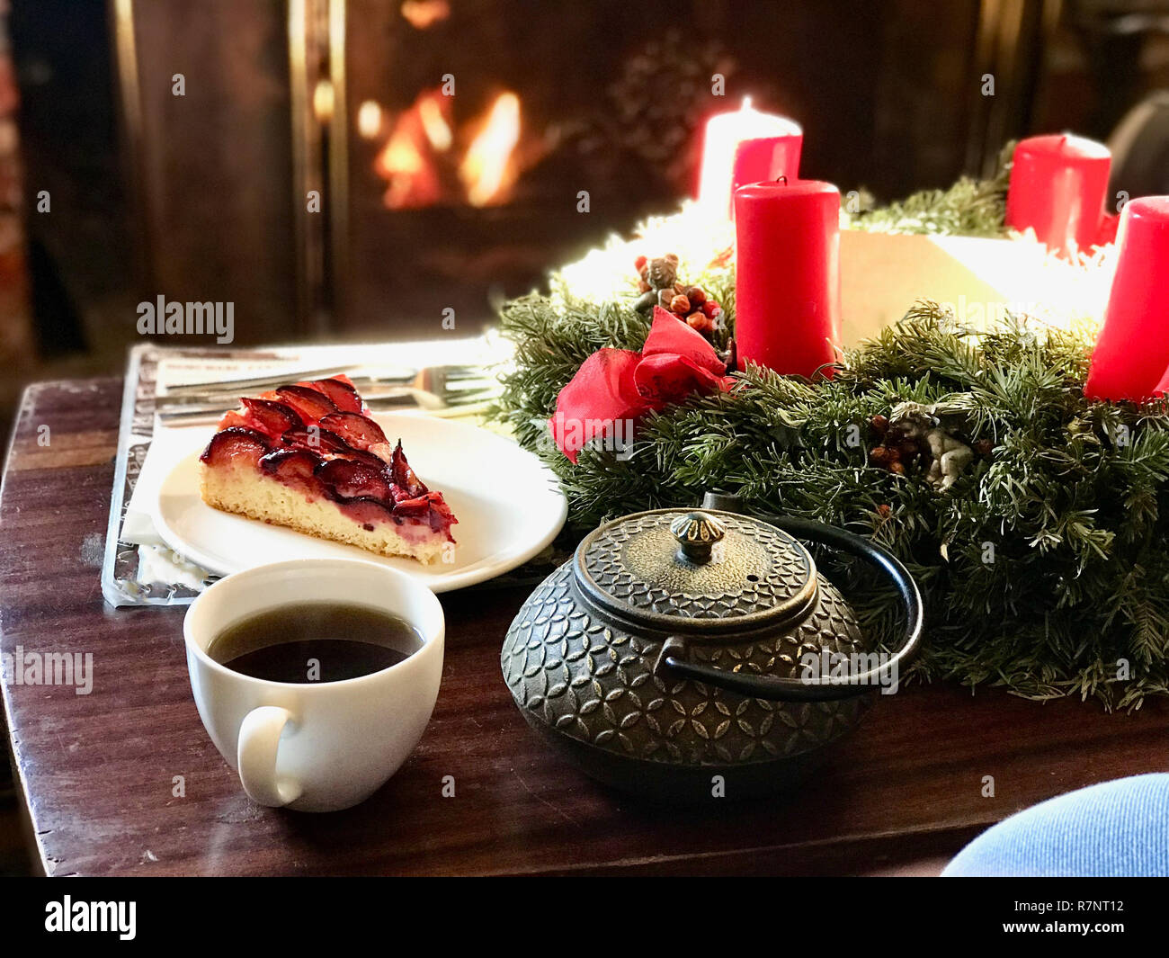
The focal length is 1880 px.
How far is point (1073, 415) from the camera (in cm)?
81.6
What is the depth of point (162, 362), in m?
1.140
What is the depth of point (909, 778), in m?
0.745
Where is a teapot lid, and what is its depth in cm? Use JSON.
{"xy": [697, 572], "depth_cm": 71.3}
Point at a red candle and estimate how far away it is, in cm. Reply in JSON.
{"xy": [788, 275], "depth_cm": 88.0}
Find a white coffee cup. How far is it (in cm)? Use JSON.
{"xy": [316, 716], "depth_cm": 69.0}
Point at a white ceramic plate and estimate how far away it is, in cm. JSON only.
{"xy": [442, 460], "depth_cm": 98.9}
